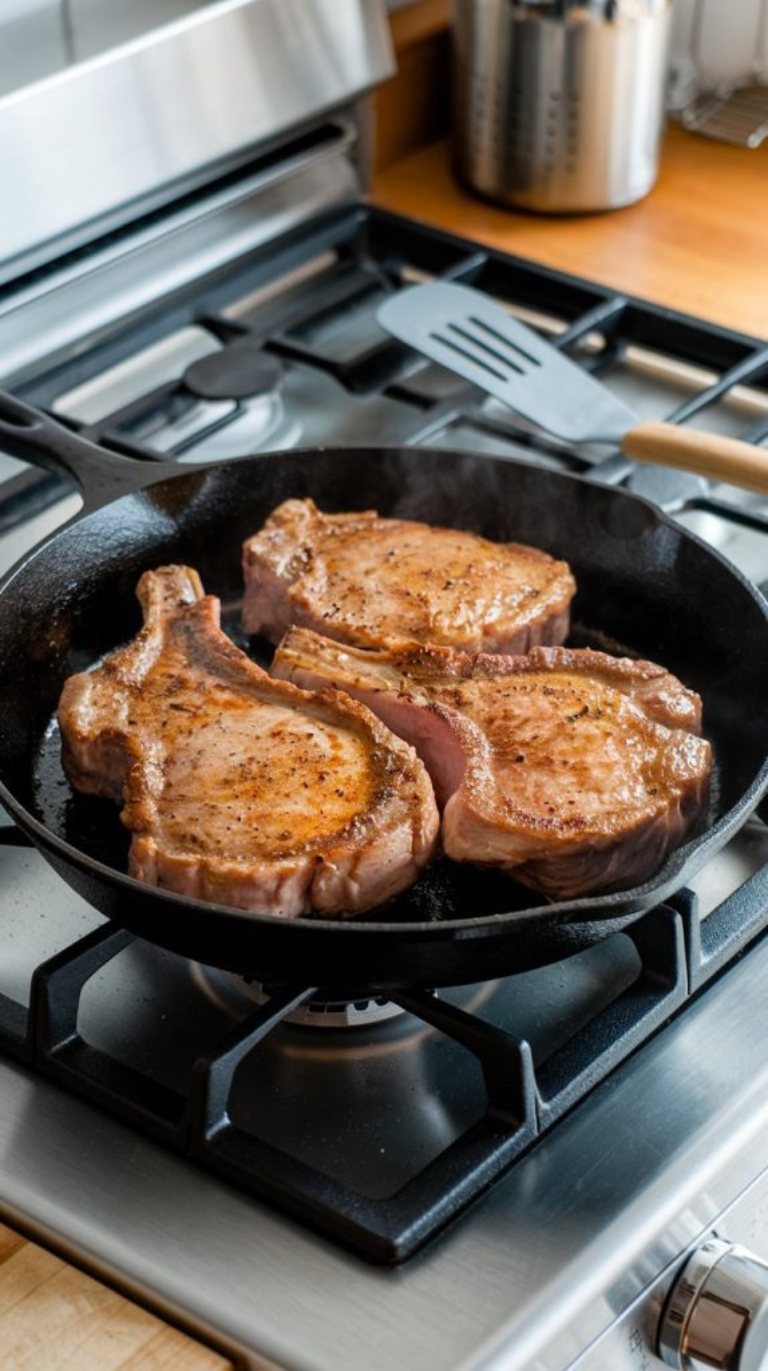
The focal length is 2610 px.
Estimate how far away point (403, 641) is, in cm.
106.6
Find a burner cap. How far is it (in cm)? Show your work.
Pixel: (233, 374)
Edges: (183, 380), (281, 366)
Apparent span = sqrt((281 - 183)^2 + (380 - 366)^2) = 99 px
Physical span: about 4.8 cm
Depth = focal length * physical span / apparent span = 2610 * 4.8 / 99 = 126.5 cm
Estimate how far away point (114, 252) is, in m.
1.325
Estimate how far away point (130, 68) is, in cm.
128.9
